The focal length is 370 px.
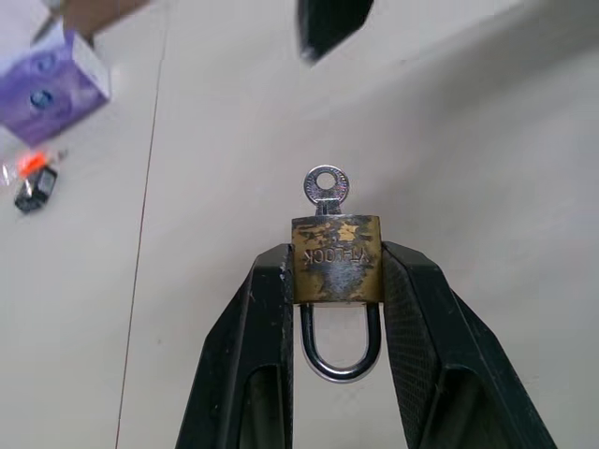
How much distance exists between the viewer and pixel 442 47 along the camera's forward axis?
0.777ft

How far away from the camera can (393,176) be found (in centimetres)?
20.4

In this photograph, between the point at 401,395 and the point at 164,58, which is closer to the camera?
the point at 401,395

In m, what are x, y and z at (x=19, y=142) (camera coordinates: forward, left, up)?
(0.460, 0.354, 0.105)

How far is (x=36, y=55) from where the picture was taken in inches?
15.50

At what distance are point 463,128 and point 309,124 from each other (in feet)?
0.338

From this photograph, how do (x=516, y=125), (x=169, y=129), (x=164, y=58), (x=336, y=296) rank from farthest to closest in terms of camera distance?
(x=164, y=58)
(x=169, y=129)
(x=516, y=125)
(x=336, y=296)

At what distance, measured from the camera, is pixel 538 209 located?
16.4cm

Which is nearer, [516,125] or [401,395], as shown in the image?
[401,395]

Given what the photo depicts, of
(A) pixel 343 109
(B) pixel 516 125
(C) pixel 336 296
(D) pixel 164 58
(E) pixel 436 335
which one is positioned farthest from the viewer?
(D) pixel 164 58

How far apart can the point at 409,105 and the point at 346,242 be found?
0.536 ft

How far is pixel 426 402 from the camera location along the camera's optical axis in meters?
0.062

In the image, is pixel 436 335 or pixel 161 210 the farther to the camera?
pixel 161 210

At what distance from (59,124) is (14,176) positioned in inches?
3.02

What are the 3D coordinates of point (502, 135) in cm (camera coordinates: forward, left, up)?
(18.9, -10.5, 4.7)

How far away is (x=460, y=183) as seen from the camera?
0.185 metres

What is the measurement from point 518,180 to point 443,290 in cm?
13.4

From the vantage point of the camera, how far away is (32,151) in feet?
1.426

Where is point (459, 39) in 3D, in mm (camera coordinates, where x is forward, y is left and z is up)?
(234, -102, 119)

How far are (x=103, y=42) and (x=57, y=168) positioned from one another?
249 mm

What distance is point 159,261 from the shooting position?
25.4 cm

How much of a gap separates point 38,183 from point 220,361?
393 millimetres

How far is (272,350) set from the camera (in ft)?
0.198
